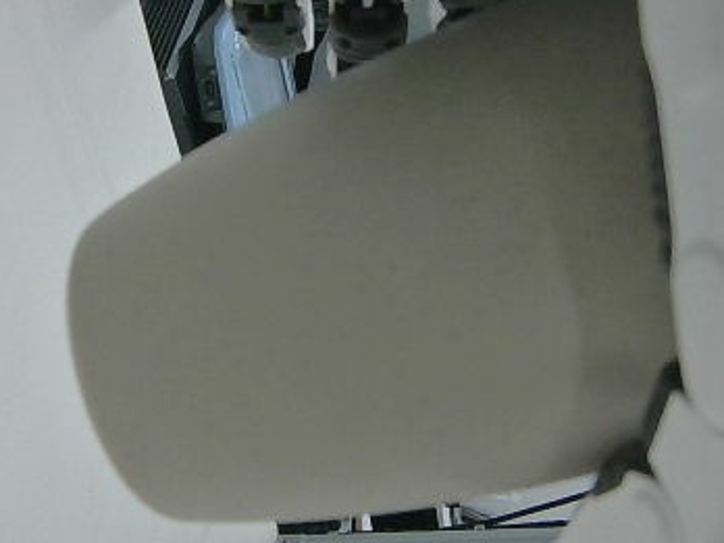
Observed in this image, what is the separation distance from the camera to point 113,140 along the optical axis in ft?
1.83

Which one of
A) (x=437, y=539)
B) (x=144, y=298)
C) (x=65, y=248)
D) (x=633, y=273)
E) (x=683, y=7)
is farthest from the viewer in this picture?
(x=437, y=539)

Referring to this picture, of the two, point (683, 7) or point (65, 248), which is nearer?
point (683, 7)

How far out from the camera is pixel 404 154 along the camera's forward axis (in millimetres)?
114

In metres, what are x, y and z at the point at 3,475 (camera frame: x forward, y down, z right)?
(0.428, 0.088, -0.156)

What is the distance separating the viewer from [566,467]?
0.12 m

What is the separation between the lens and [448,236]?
110 millimetres

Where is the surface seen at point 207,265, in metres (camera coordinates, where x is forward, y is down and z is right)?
(0.125, -0.001, -0.020)

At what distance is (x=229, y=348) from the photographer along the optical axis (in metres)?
0.12

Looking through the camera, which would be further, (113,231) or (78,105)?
(78,105)

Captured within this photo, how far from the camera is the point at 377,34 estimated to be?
0.17 meters

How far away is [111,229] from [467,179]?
57 mm

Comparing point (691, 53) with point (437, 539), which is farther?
point (437, 539)

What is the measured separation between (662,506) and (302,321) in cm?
4.5

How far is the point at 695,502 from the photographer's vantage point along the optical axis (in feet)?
0.32

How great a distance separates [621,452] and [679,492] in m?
0.01

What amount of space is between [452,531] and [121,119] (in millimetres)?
458

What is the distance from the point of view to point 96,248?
5.50 inches

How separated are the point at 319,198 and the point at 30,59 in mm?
395

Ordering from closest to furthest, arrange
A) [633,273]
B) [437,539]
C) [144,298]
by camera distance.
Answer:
[633,273] < [144,298] < [437,539]

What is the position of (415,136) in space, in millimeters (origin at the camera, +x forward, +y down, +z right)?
(114, -16, 6)

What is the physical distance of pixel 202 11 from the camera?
79.1 centimetres

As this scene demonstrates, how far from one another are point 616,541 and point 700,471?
2.1 centimetres
